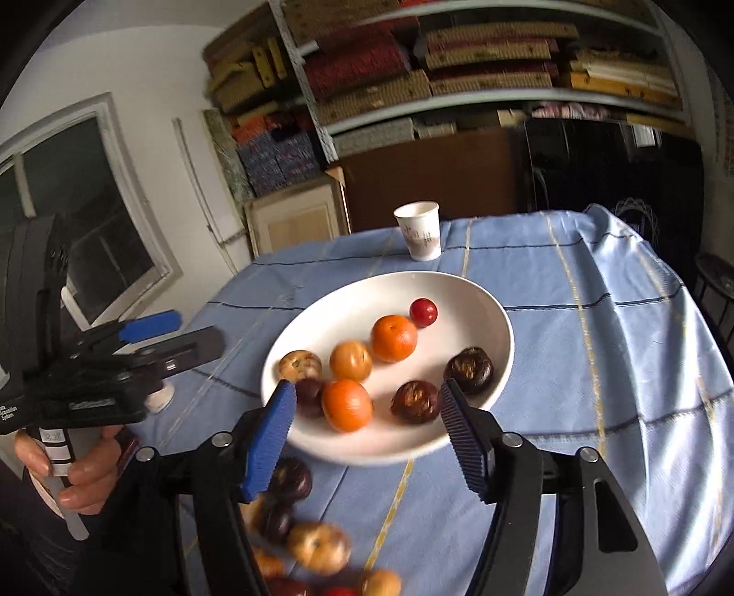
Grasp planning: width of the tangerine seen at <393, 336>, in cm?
4.4 cm.
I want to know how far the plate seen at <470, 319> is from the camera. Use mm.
288 mm.
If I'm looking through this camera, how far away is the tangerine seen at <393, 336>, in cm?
26.3 cm.
